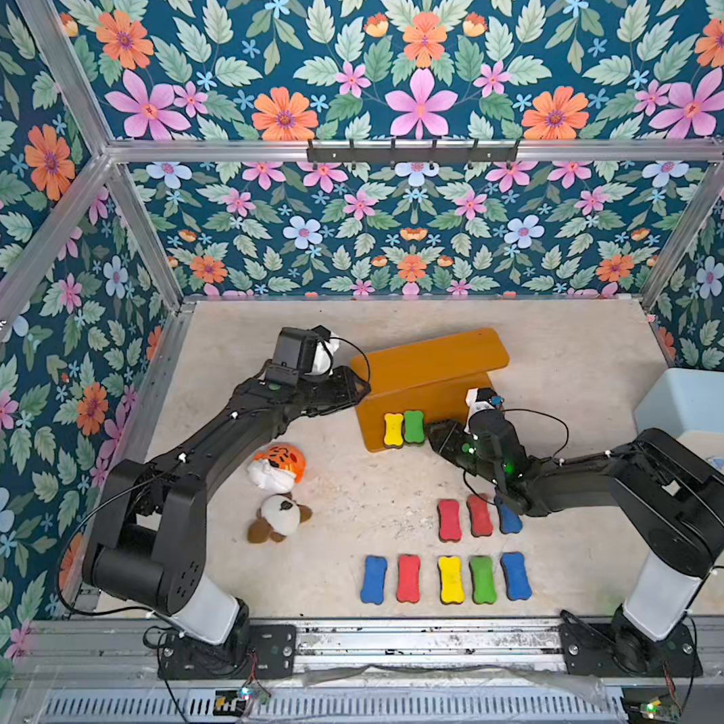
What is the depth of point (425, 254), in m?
1.18
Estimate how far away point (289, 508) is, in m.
0.87
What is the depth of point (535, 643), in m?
0.76
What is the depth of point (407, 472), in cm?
94.7
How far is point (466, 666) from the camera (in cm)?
74.2
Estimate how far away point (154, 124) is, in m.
0.92
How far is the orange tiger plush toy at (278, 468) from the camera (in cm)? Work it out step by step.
Actual size ≈ 9.0 cm
Edge pixels: (260, 487), (297, 449)
Apparent size = √((297 − 260)² + (487 − 449)²) = 53 px
Focal length ≈ 500 px
Depth = focal length × actual size / apparent size = 500 × 9.0 / 53 = 84.9 cm
